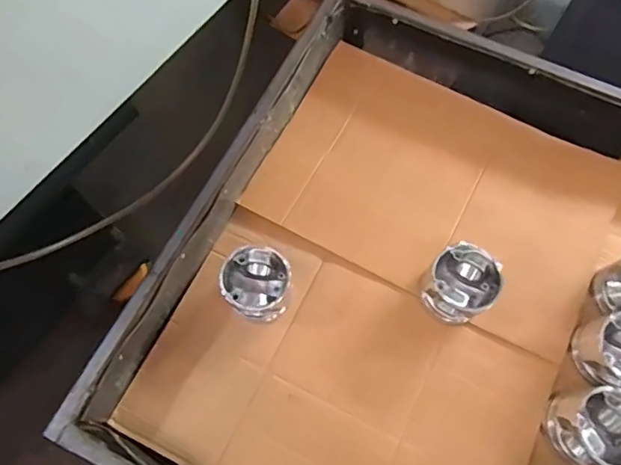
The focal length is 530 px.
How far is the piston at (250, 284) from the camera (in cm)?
73.9
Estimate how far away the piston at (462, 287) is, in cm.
74.4
